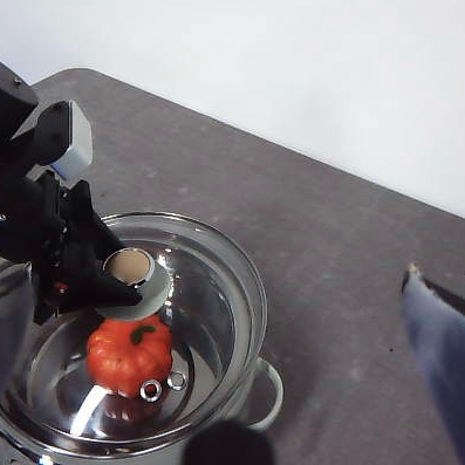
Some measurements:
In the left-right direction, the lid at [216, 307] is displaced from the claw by 0.2 cm to the left.
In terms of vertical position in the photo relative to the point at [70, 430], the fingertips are further up.
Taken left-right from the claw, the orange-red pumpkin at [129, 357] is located 8.1 cm to the left.
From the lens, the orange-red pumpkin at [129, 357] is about 48.4 cm away.
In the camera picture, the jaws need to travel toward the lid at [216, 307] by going down.
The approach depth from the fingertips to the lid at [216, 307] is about 35.0 cm.
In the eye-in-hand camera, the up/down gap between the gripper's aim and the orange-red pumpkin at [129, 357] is 25.3 cm down.
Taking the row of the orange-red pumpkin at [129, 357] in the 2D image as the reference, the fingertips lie above it.
